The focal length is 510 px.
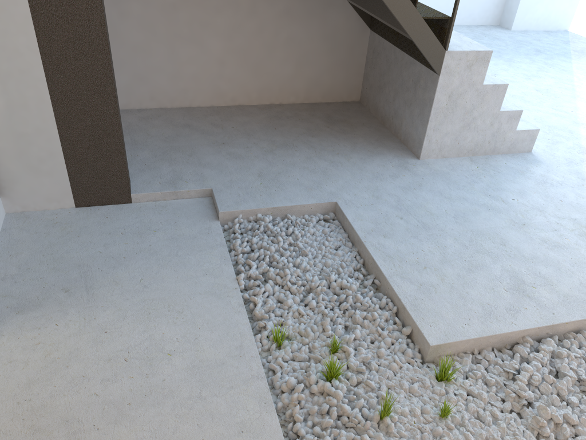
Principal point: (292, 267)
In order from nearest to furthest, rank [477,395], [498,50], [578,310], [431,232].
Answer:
[477,395], [578,310], [431,232], [498,50]

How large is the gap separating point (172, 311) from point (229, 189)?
3.41 feet

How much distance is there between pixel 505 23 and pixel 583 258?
226 inches

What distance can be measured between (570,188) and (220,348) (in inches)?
104

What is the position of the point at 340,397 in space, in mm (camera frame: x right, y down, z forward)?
(183, 499, 1939)

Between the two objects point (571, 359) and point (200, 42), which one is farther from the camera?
point (200, 42)

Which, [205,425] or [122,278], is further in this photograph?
[122,278]

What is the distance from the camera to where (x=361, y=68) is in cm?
423

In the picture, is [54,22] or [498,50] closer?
[54,22]

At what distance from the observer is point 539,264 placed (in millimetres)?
2654

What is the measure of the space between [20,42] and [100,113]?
1.48 feet

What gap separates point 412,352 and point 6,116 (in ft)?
7.40

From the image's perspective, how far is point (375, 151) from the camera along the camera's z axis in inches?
142

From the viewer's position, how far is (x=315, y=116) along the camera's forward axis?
4.07 m

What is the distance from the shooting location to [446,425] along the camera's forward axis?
1.91 meters

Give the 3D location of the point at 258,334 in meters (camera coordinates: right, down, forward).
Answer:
(-0.15, 0.29, 2.21)

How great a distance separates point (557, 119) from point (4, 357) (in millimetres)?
4484

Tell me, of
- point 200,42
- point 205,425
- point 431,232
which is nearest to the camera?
point 205,425

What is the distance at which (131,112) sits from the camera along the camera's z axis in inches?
153

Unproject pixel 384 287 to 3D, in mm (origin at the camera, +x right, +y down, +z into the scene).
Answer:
(454, 97, 2512)

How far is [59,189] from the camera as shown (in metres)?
2.80

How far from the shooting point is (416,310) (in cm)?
230

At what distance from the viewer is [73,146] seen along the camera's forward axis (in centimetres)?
268
